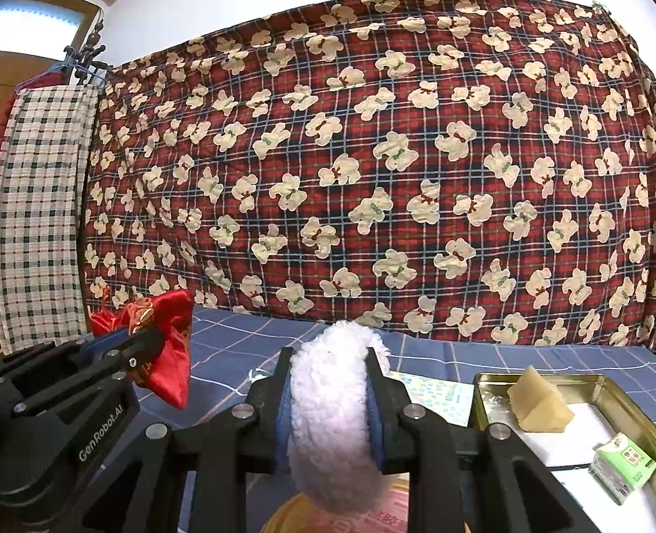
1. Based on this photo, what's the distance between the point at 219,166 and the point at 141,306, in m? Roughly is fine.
0.48
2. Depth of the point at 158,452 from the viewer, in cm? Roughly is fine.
5
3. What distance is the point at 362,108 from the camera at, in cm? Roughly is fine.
47
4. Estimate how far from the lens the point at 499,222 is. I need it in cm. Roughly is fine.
44
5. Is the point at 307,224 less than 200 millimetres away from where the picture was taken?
No.
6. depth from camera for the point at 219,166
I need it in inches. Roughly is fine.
22
